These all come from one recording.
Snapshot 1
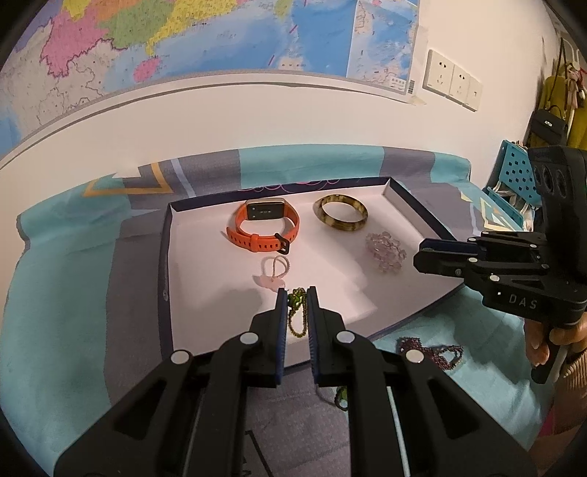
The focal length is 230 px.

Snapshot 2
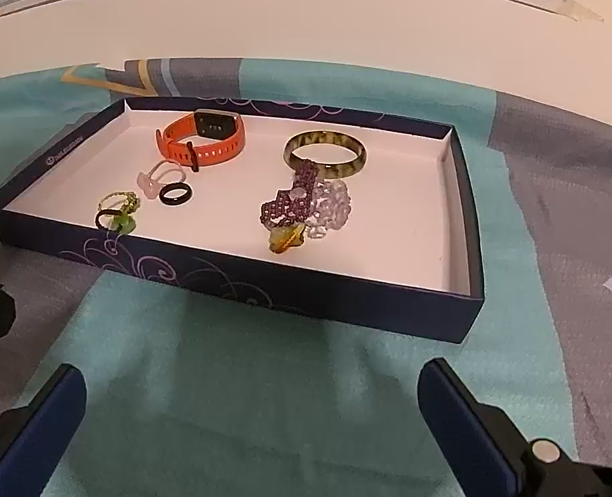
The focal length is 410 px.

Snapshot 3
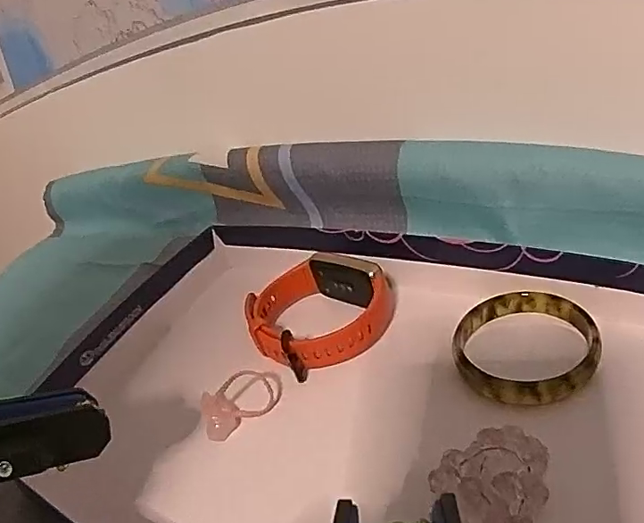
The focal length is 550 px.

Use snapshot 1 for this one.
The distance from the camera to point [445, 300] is 192 mm.
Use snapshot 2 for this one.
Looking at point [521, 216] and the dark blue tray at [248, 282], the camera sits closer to the dark blue tray at [248, 282].
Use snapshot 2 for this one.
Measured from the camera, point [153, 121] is 352 mm away.
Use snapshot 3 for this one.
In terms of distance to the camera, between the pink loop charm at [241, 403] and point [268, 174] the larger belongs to point [268, 174].
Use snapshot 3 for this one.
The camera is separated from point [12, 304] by 424 mm.
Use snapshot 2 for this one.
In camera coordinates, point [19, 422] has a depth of 67 mm.
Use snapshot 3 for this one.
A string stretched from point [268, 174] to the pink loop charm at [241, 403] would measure 200 mm.
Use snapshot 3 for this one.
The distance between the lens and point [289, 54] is 353 mm.
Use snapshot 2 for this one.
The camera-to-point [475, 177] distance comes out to 300 mm.
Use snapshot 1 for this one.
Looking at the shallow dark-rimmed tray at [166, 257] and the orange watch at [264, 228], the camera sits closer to the shallow dark-rimmed tray.
